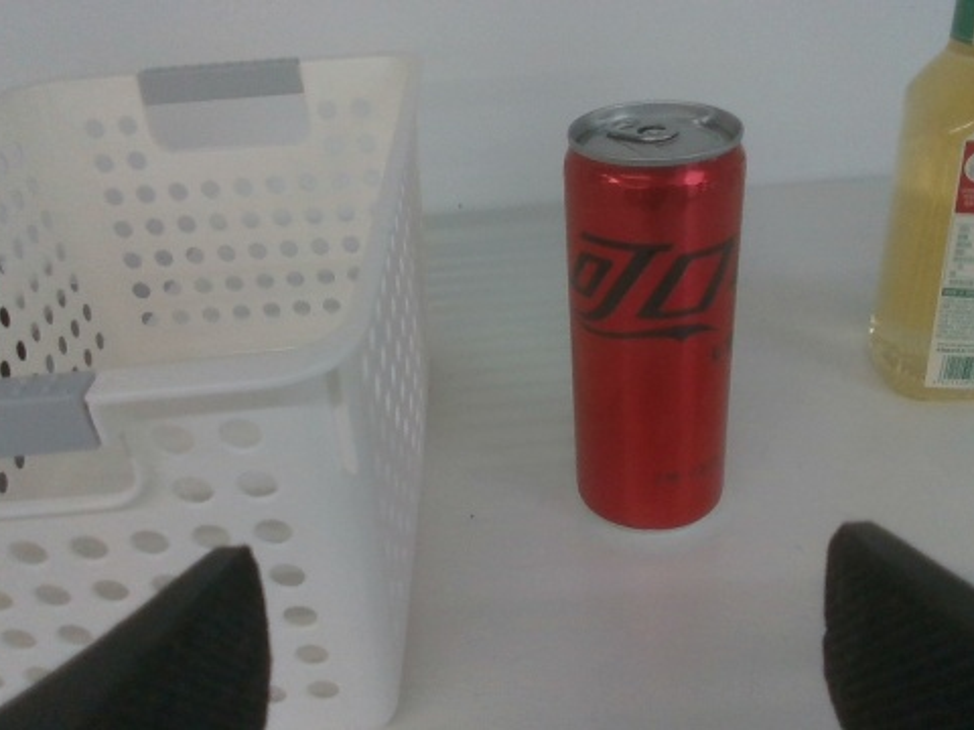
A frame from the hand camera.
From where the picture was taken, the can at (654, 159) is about 0.257 m away.
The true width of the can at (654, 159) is 0.051 m.
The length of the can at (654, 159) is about 0.147 m.
